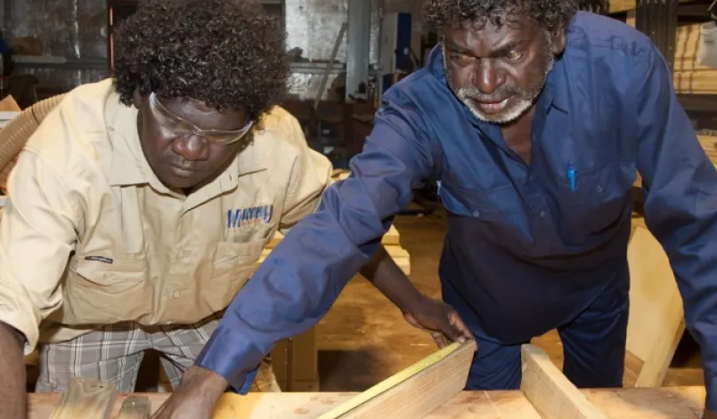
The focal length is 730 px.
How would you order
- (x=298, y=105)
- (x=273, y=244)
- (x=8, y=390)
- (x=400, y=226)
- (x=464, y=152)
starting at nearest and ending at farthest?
(x=8, y=390), (x=464, y=152), (x=273, y=244), (x=400, y=226), (x=298, y=105)

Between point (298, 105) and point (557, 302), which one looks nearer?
point (557, 302)

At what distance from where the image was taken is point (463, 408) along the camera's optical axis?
1.52m

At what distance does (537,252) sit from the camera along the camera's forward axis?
185 cm

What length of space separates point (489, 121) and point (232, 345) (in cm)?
76

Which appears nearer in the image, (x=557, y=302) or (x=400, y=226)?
(x=557, y=302)

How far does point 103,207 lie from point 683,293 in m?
1.25

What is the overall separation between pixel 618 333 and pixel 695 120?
2.58 meters

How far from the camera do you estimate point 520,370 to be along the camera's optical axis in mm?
2317

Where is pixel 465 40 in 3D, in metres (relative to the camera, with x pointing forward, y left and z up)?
(1.49, -0.21, 0.34)

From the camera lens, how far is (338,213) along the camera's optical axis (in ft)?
4.81

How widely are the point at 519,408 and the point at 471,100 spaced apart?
0.66 meters

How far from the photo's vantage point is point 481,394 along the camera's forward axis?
160 centimetres

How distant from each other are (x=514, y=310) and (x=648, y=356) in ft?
5.15

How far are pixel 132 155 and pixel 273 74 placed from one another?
0.36m

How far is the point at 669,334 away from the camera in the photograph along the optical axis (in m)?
3.22

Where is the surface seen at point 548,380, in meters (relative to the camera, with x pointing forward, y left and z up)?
(1.49, -0.38, -0.35)

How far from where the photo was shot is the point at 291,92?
9.54 m

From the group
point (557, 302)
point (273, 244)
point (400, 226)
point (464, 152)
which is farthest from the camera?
point (400, 226)

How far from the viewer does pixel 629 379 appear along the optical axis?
3.42 m

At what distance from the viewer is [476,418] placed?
1481 millimetres

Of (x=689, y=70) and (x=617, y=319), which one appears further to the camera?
(x=689, y=70)

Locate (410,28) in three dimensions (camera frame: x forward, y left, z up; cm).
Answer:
(850, -59, 207)
